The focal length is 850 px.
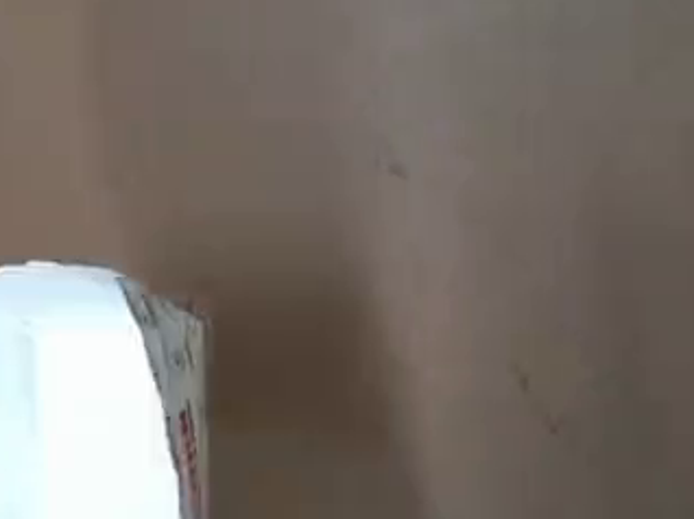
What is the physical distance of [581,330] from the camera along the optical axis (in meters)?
0.237

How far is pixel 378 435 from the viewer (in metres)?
0.256

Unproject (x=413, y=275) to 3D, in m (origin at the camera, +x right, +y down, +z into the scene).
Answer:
(0.018, 0.005, 0.246)

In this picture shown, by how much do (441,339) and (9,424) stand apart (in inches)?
4.79

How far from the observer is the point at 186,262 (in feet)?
0.862

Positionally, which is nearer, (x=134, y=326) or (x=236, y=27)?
(x=134, y=326)

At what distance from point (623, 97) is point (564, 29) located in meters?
0.023

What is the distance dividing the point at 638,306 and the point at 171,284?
0.137m

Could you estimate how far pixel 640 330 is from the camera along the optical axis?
0.233 meters

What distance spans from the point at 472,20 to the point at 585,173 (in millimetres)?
50

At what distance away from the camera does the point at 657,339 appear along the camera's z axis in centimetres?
23.3

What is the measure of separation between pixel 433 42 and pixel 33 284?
127 mm

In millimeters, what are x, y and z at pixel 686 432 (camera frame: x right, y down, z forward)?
(90, 47, 234)

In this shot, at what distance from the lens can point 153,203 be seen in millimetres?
263

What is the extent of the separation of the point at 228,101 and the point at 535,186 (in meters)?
0.092

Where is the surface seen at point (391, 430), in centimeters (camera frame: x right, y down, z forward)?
(1.3, 5.1, 25.4)

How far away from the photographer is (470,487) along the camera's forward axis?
9.89 inches

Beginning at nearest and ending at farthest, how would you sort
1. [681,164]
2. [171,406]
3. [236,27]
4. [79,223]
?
[171,406]
[681,164]
[236,27]
[79,223]

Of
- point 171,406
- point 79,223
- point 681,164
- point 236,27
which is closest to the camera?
point 171,406

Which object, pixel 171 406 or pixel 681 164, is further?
pixel 681 164

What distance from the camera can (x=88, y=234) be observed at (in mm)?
270

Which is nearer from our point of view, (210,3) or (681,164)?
(681,164)

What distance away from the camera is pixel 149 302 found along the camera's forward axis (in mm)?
159
